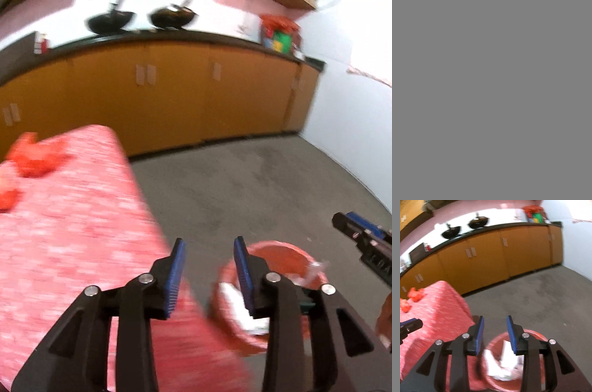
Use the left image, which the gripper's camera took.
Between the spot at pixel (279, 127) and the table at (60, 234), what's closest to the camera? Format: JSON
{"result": "table at (60, 234)"}

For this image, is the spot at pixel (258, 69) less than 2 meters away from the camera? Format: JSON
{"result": true}

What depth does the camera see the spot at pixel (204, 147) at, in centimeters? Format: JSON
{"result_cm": 130.0}

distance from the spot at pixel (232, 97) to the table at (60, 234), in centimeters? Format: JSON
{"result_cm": 119.7}

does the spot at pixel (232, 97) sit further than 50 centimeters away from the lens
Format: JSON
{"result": true}

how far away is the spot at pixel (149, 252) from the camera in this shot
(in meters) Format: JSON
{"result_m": 0.175}

